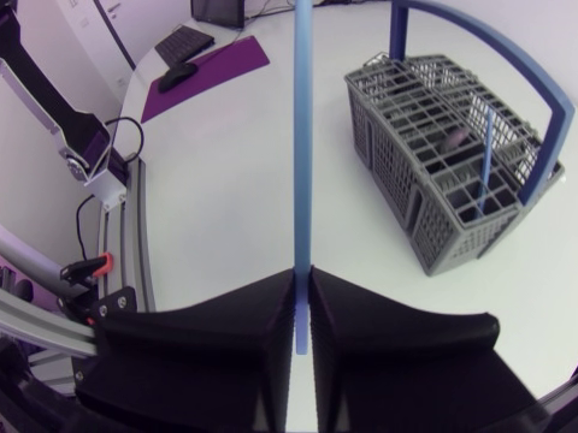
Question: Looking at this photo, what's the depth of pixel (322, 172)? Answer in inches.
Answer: 14.4

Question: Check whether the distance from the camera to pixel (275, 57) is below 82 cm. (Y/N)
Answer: Y

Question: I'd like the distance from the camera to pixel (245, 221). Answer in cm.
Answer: 35.8

